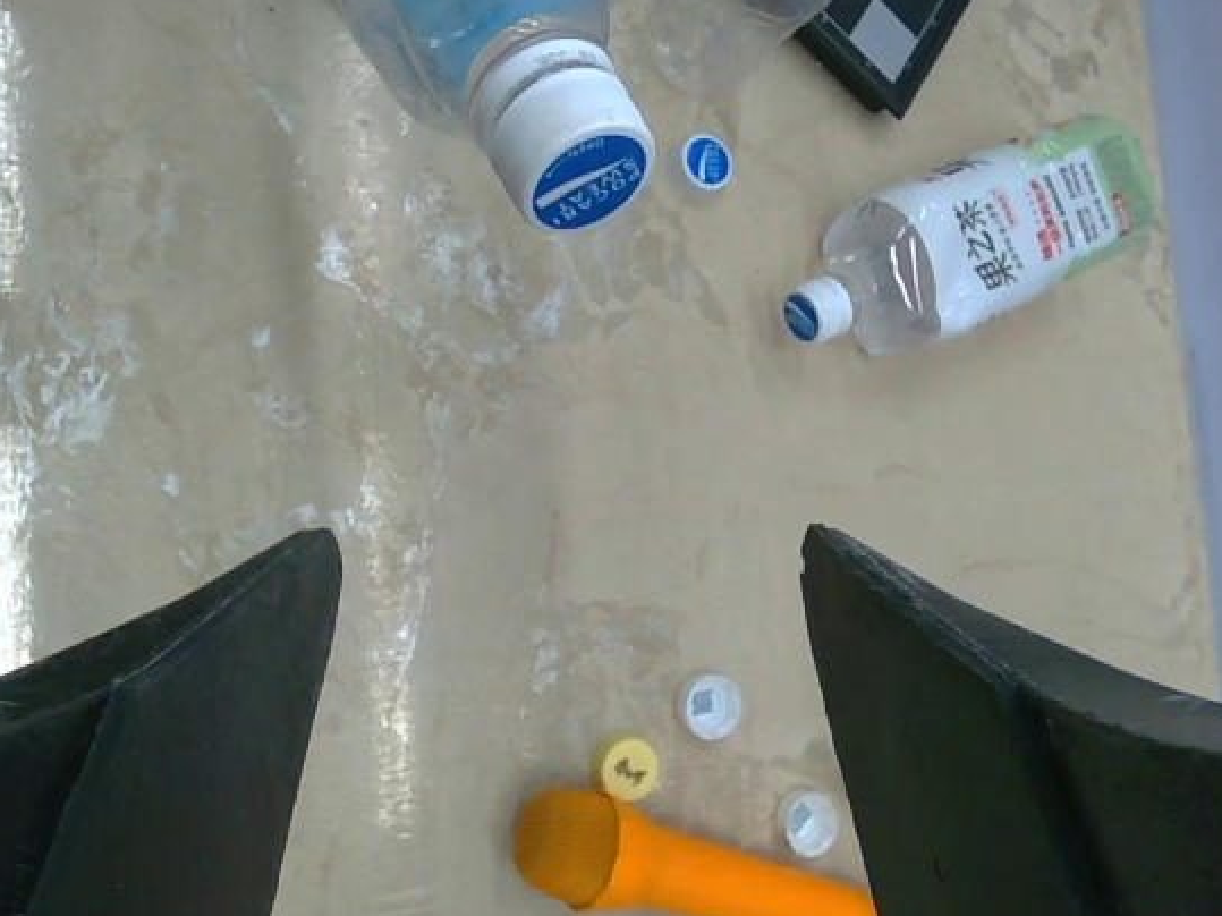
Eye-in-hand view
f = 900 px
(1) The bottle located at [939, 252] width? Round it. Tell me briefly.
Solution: The bottle located at [939, 252] is roughly 8 centimeters across.
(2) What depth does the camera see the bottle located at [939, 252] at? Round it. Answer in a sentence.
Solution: Along the camera's viewing axis, the bottle located at [939, 252] is 43 centimeters out.
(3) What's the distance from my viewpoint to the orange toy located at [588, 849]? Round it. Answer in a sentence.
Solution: From where the picture was taken, the orange toy located at [588, 849] is about 37 centimeters away.
